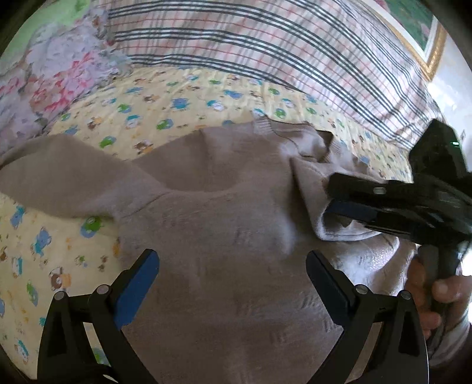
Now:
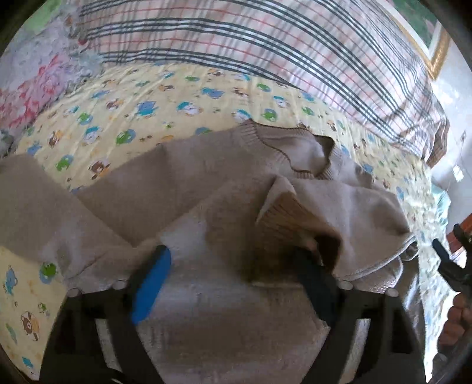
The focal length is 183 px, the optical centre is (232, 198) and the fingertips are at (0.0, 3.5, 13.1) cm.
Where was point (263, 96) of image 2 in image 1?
[274, 98]
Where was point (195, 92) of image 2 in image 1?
[219, 93]
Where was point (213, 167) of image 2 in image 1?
[240, 148]
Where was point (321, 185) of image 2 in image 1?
[322, 167]
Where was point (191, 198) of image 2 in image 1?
[224, 169]
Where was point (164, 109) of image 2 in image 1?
[196, 105]
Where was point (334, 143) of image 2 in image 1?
[334, 137]
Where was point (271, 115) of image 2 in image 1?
[281, 113]
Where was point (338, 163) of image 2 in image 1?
[337, 152]
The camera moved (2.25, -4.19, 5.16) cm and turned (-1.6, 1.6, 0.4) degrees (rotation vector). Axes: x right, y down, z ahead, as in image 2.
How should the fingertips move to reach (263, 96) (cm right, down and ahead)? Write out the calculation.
Match in image 1: (274, 98)
Lens distortion: too large to triangulate
Depth by eye: about 28.2 cm
Right of the camera: about 5.5 cm
Down from the camera: about -18.1 cm
Offset = (right, down, depth) - fingertips = (5.5, -18.1, 28.2) - (0.0, 3.5, 13.1) = (5.5, -21.6, 15.1) cm
If I closed now, would that point be between the fingertips? no
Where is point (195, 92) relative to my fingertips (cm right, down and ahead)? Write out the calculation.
Match in image 1: (219, 93)
Lens distortion: too large to triangulate
Depth by eye: about 24.8 cm
Right of the camera: about -5.8 cm
Down from the camera: about -16.6 cm
Offset = (right, down, depth) - fingertips = (-5.8, -16.6, 24.8) - (0.0, 3.5, 13.1) = (-5.8, -20.1, 11.7) cm
If I closed now, would that point be between the fingertips? no
